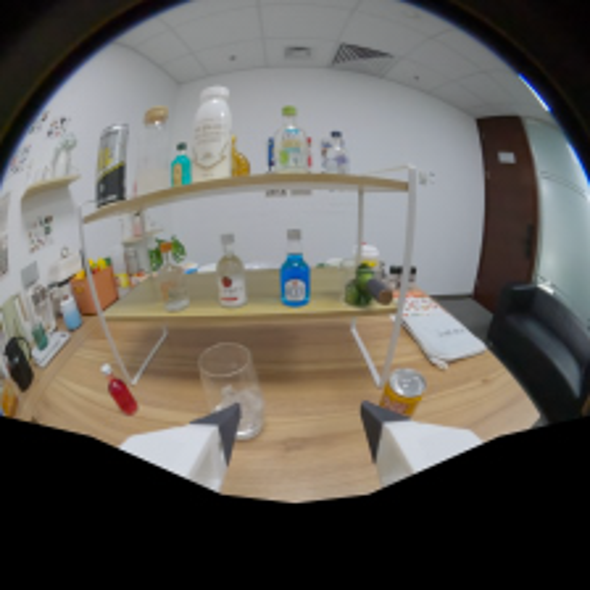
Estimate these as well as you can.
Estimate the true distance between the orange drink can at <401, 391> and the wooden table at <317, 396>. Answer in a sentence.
I'd say 15.6 centimeters.
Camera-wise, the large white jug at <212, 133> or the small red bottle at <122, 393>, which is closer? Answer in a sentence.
The large white jug is closer to the camera.
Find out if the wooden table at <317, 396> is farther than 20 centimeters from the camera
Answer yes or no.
yes
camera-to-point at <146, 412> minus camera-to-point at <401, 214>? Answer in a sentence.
That's about -170.8 centimeters.
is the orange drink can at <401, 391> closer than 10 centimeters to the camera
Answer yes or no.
no
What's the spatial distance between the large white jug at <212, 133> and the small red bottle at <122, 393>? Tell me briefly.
Just about 40.0 centimeters.
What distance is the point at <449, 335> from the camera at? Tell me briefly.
Roughly 45.8 centimeters from the viewpoint.
